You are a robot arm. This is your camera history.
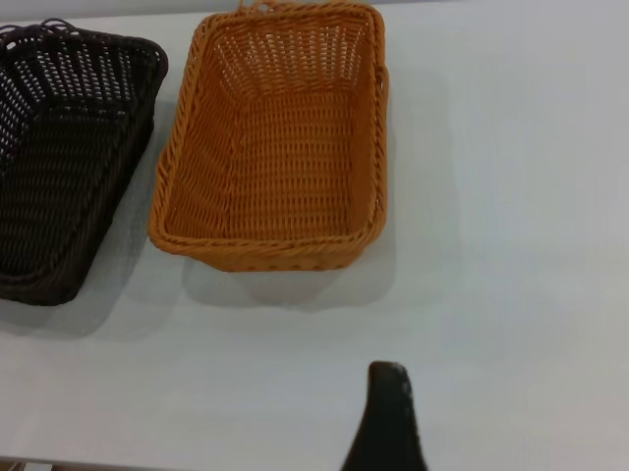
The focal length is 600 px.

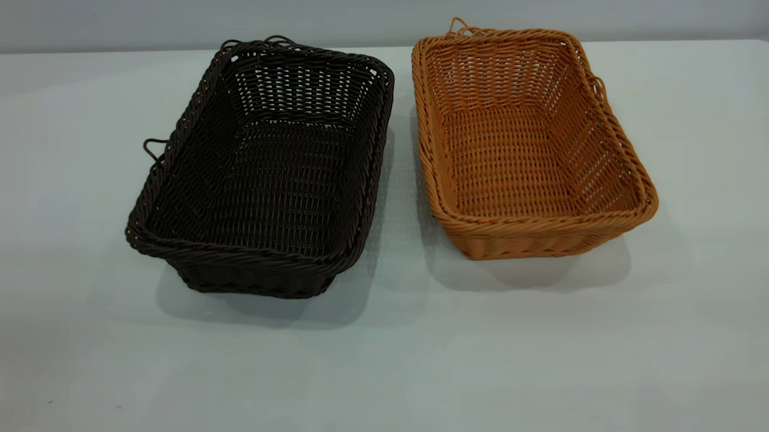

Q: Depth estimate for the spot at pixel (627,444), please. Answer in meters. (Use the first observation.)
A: Estimated at 0.433 meters.
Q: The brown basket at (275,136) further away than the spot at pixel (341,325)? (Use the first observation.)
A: Yes
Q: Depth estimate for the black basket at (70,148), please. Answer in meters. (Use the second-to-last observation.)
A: About 0.644 meters.
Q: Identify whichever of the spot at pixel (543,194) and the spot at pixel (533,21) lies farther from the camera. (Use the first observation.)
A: The spot at pixel (533,21) is further.
